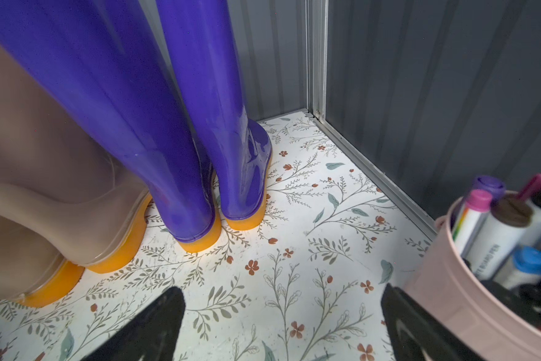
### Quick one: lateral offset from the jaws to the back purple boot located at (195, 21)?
2.1 inches to the left

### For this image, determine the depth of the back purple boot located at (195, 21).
approximately 4.7 inches

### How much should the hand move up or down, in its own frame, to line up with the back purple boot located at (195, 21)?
4.4 inches up

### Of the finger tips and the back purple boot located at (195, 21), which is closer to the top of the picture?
the back purple boot located at (195, 21)

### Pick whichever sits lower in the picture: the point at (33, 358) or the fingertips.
the point at (33, 358)

